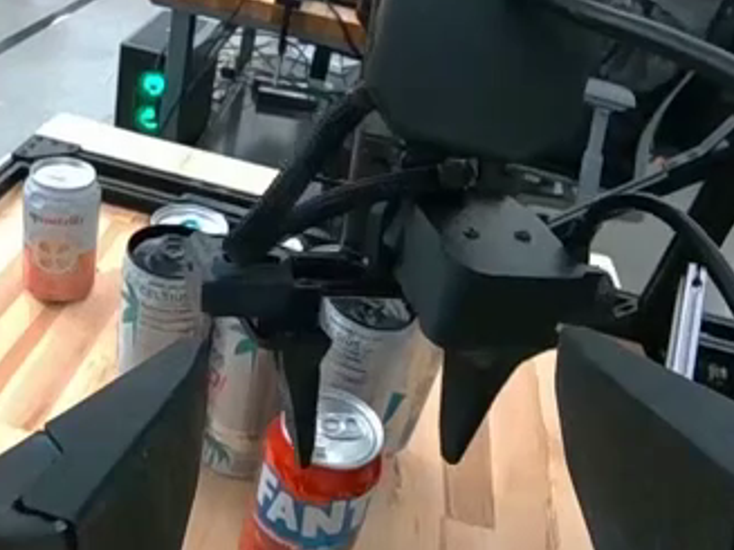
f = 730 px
Q1. What's the hand-relative offset to the can at (x=310, y=499)?
A1. The move that takes the tool tip to the can at (x=310, y=499), in its own frame, is 0.005 m to the left, 0.189 m down and 0.204 m forward.

